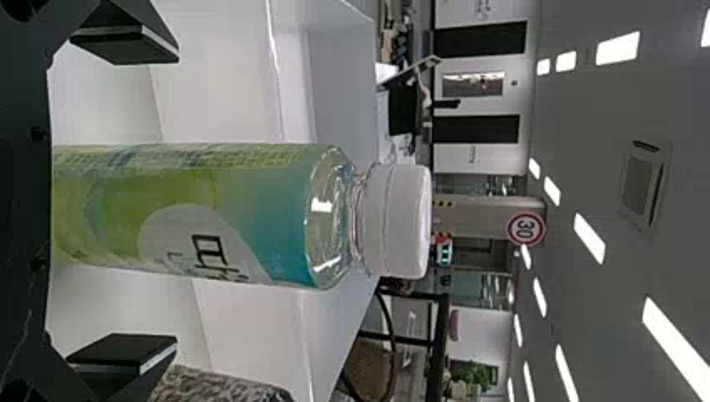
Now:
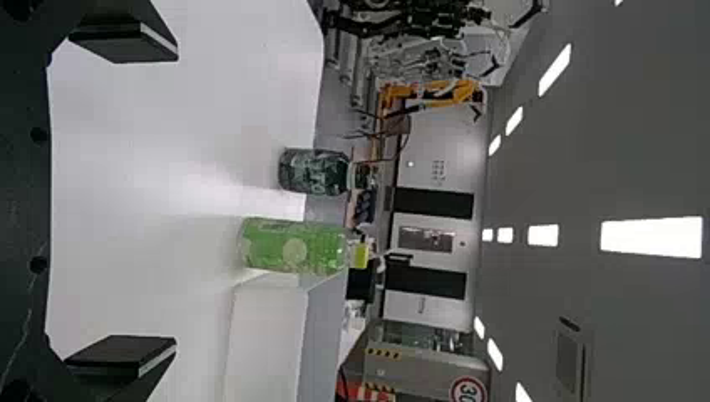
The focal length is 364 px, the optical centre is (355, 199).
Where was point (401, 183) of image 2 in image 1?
[439, 24]
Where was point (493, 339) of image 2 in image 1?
[549, 177]
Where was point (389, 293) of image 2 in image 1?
[437, 147]
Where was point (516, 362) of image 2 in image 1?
[575, 194]
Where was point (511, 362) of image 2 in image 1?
[569, 195]
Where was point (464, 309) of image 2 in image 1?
[518, 152]
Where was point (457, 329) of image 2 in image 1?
[511, 172]
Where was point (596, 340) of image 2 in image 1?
[678, 157]
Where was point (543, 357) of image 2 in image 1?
[608, 185]
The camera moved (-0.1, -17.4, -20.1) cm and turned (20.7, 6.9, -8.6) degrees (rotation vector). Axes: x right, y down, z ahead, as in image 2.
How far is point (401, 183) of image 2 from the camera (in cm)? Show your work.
Same point in image 1: (439, 24)
Lens distortion: small
Without the rotation = (439, 24) rotated by (-20.7, -6.9, 8.6) degrees = (401, 178)
Shift in y = 178 − 183 = -5 px, too small to triangulate
Depth ≈ 898.6 cm
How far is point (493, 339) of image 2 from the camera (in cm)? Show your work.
Same point in image 1: (549, 177)
Lens distortion: small
Without the rotation = (549, 177) rotated by (-20.7, -6.9, 8.6) degrees = (496, 336)
Shift in x = 496 − 493 = 3 px, too small to triangulate
Depth ≈ 702.3 cm
